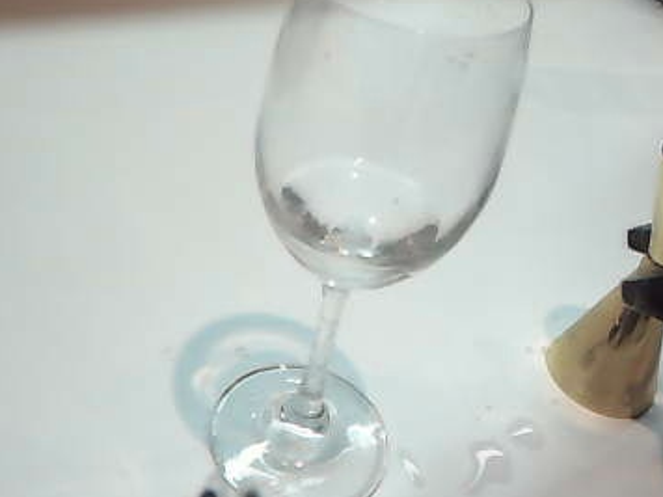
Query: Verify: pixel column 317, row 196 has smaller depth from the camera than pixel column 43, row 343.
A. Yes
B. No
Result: A
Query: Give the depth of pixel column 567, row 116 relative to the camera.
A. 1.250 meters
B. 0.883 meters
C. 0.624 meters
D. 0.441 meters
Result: C
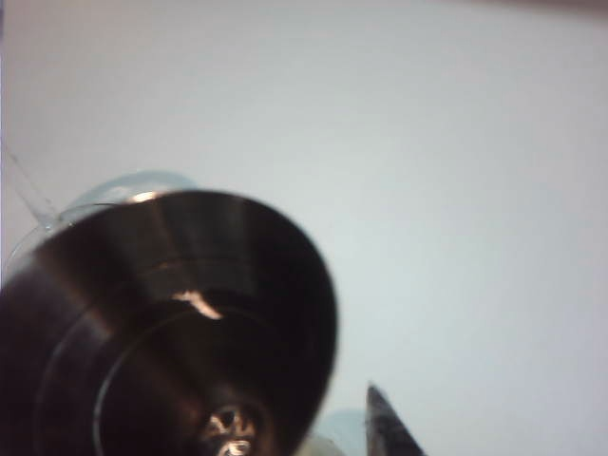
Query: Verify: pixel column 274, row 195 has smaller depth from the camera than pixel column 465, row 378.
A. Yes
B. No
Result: B
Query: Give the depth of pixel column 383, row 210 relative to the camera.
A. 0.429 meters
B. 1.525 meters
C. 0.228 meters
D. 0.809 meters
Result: C
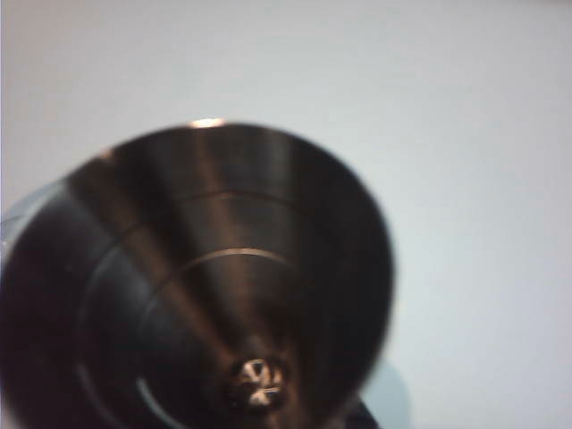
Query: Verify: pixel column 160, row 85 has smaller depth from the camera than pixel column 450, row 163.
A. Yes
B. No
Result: B
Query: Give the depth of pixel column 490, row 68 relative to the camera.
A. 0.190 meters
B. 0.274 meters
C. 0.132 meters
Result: B
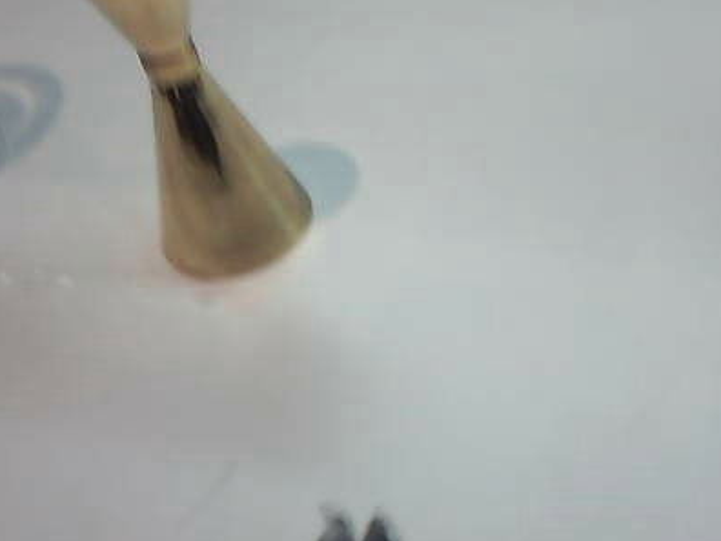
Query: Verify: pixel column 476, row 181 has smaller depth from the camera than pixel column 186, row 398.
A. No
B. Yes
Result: A
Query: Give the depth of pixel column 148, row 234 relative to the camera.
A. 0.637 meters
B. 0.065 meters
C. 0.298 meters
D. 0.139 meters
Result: C
